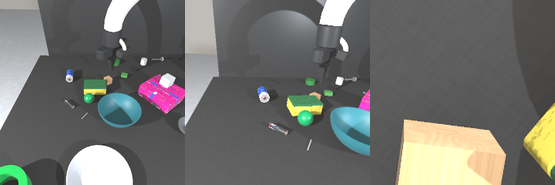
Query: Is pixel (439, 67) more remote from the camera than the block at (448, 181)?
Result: yep
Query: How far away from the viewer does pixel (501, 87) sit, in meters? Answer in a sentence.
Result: The depth is 0.172m.
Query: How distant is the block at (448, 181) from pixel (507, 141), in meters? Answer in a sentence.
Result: They're about 0.037m apart.
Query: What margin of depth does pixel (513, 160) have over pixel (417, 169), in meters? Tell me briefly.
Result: 0.033m.
